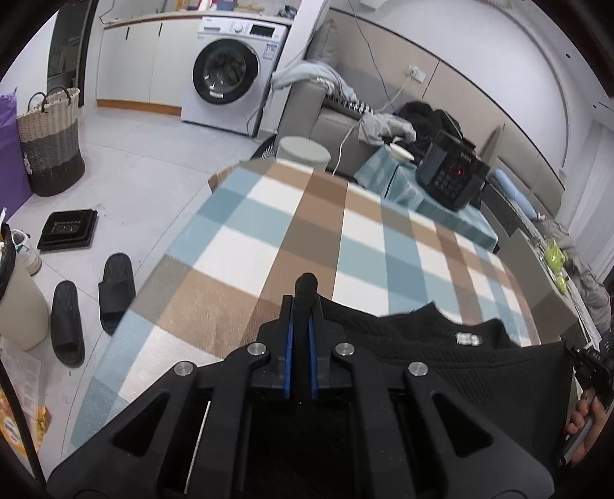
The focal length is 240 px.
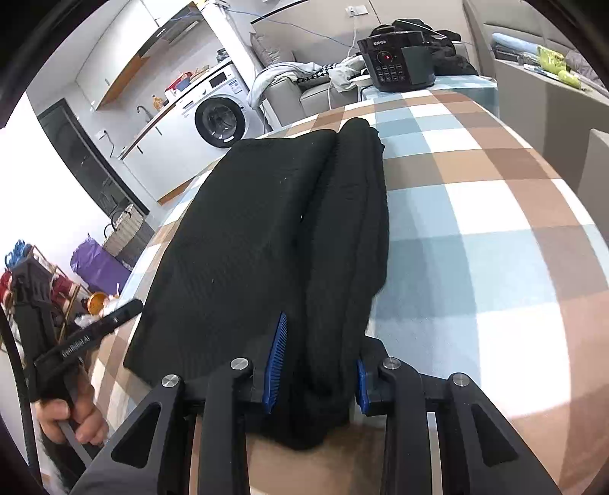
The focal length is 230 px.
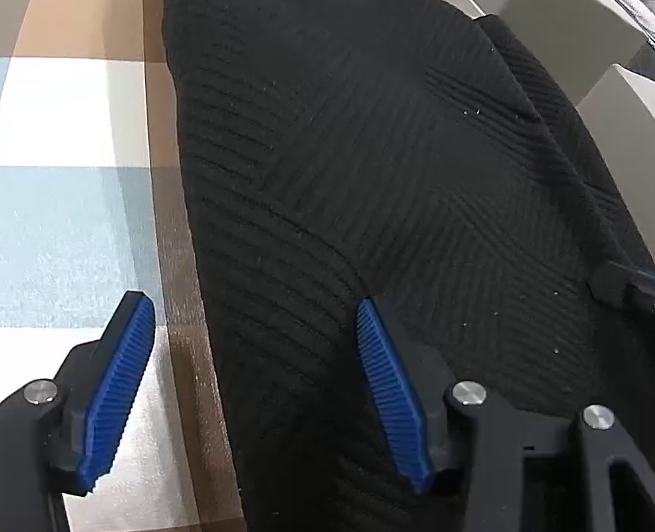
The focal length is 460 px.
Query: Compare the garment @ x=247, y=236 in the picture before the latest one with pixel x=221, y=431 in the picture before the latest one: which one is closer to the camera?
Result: pixel x=221, y=431 in the picture before the latest one
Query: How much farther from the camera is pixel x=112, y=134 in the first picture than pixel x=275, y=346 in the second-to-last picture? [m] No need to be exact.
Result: 1.21
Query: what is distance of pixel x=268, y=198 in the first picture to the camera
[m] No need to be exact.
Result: 0.34
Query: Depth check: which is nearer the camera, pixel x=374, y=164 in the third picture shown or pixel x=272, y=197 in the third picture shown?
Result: pixel x=272, y=197 in the third picture shown
